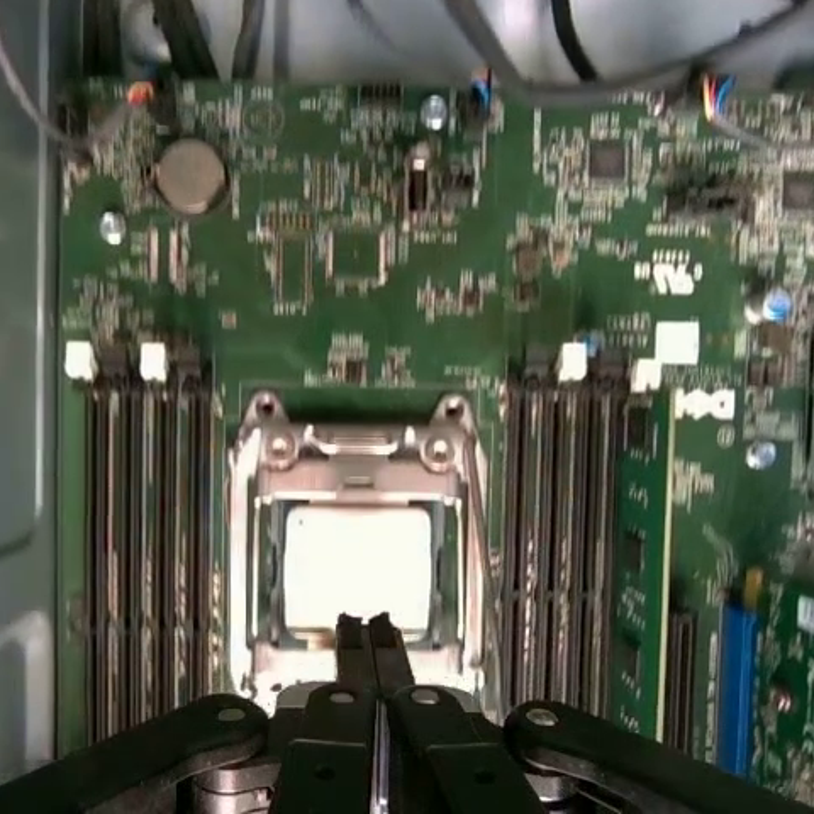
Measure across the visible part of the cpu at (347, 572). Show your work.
True span ≈ 4.4 cm
Endpoints: (282, 571), (431, 574)
Apparent span = √((431 - 282)² + (574 - 571)²) = 149 px
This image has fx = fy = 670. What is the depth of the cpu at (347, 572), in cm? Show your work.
Distance = focal length · true span / apparent span = 670 · 4.4 / 149 = 19.8 cm
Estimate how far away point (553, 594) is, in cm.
20.2
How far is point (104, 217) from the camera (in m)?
0.200
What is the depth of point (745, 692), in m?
0.196
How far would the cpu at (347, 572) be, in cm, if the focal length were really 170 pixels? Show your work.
Distance = focal length · true span / apparent span = 170 · 4.4 / 149 = 5.0 cm
